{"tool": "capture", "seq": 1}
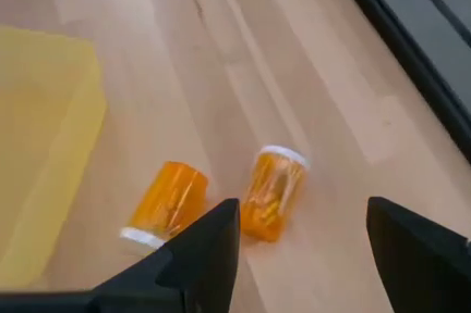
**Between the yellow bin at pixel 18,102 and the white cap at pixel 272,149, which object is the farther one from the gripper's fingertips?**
The yellow bin

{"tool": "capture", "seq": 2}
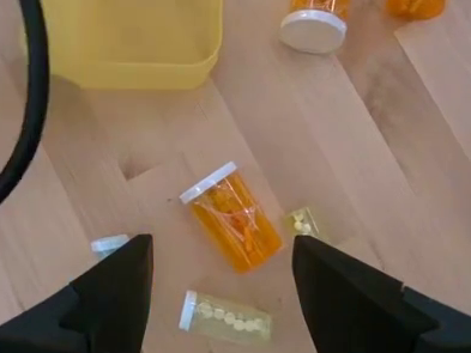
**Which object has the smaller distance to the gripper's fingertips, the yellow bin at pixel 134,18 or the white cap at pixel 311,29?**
The white cap

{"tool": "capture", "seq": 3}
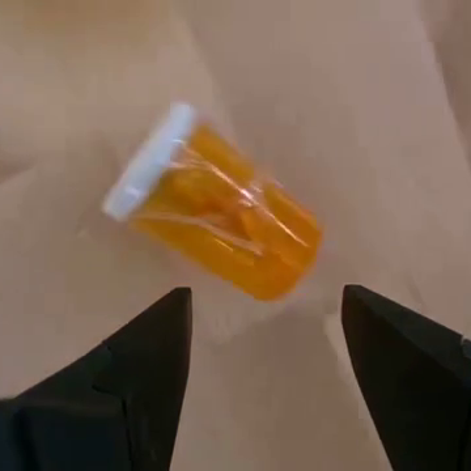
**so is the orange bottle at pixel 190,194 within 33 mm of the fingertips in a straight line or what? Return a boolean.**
False

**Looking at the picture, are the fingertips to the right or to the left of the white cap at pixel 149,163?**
Right

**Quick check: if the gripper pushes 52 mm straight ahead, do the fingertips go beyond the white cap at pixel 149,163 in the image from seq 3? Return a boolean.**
True

